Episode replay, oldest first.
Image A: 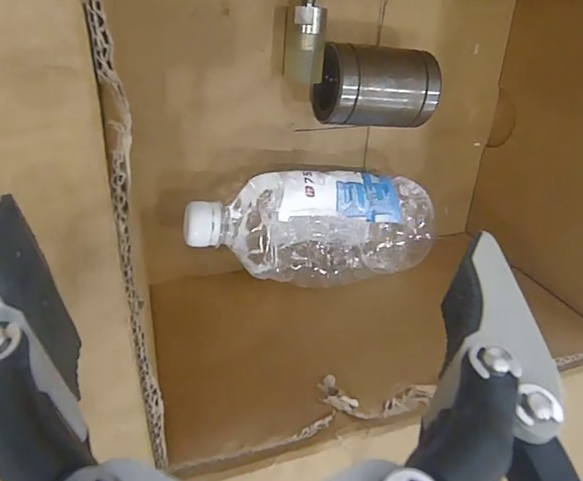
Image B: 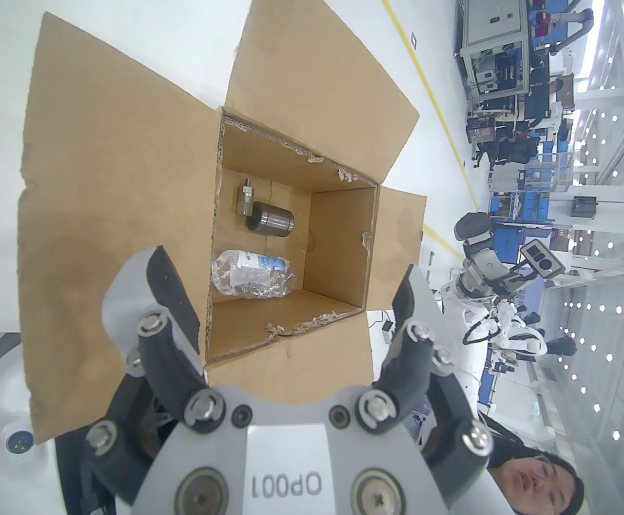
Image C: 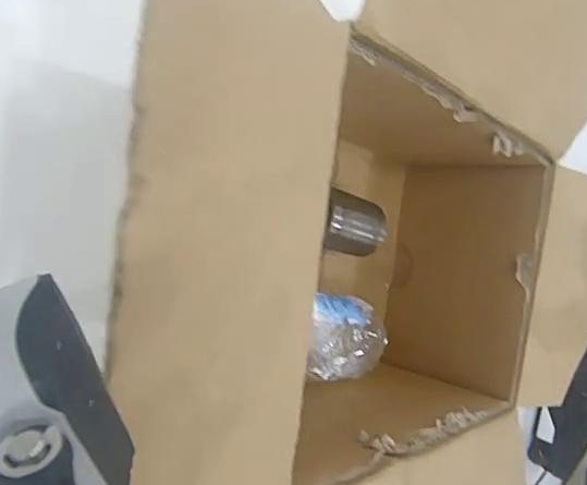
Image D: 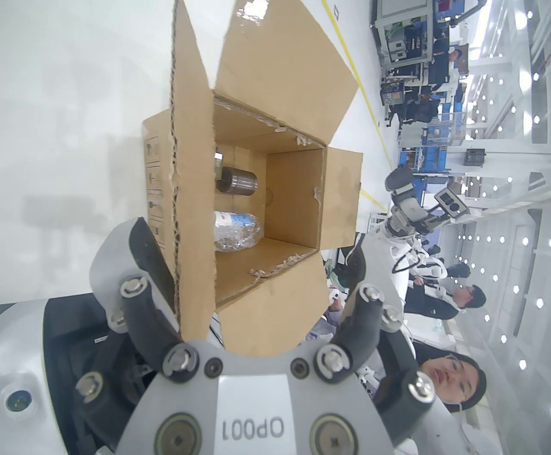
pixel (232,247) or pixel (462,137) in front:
Pixel (232,247).
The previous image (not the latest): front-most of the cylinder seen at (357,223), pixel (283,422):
Pixel (283,422).
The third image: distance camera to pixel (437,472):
13.3 inches.
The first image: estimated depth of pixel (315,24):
10.7 inches.
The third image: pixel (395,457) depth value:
12.7 inches.
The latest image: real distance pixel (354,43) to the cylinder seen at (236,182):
141.0 inches.
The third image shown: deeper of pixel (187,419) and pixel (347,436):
Pixel (347,436).
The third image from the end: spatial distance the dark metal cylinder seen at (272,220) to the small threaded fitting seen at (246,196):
2.4 inches.
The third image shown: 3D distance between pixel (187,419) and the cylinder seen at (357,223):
11.1 inches.
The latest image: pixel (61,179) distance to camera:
9.2 inches.
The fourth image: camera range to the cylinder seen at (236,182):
15.5 inches.
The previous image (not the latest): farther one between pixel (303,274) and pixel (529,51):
Pixel (529,51).
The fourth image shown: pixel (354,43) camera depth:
105.7 inches.
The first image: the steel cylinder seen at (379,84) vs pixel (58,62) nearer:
Pixel (58,62).
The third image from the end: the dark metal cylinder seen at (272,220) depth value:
15.5 inches.
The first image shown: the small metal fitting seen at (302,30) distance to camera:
10.8 inches.
